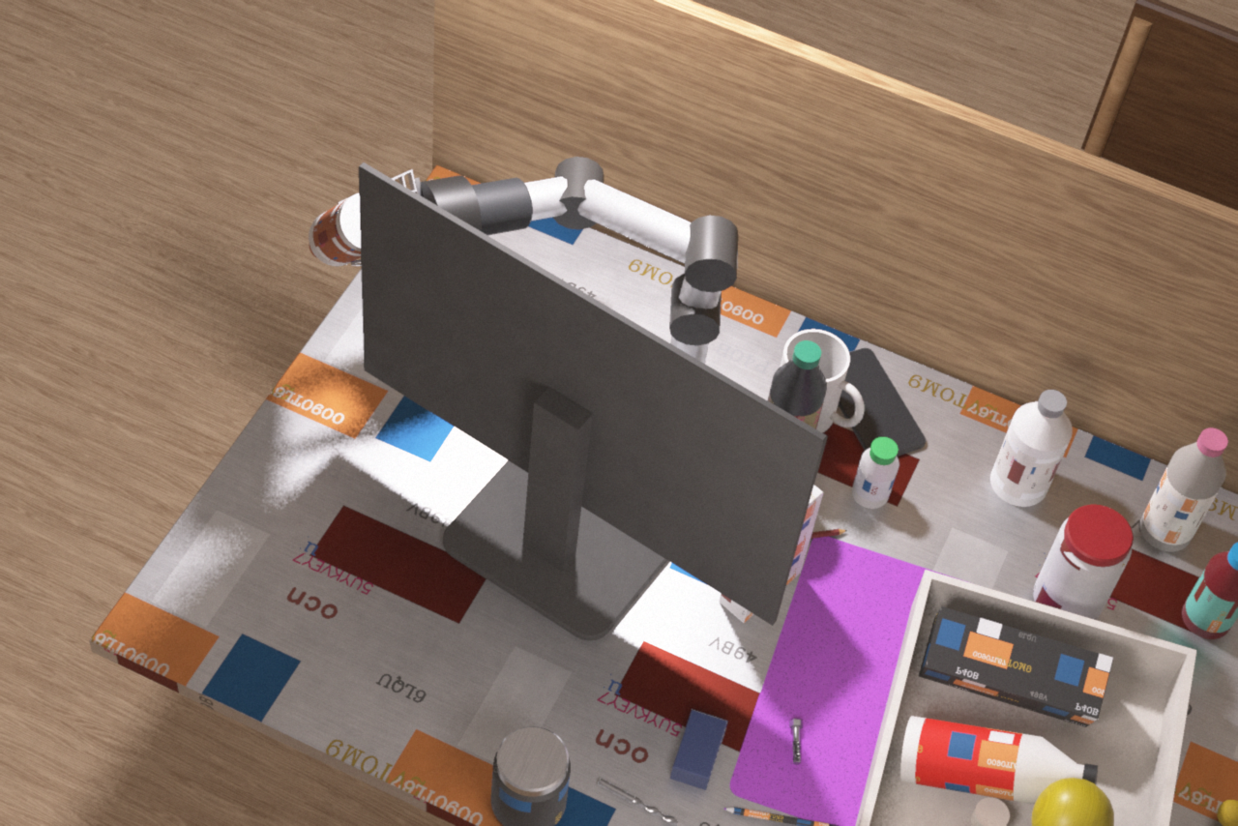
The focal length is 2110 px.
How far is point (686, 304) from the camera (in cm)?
231.5
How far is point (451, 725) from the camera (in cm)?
222.7
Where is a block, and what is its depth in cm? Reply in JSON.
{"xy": [698, 750], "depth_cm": 220.2}
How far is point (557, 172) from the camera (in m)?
2.40
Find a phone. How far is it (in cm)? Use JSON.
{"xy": [878, 405], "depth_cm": 251.1}
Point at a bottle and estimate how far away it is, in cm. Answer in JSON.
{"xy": [985, 760], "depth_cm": 215.6}
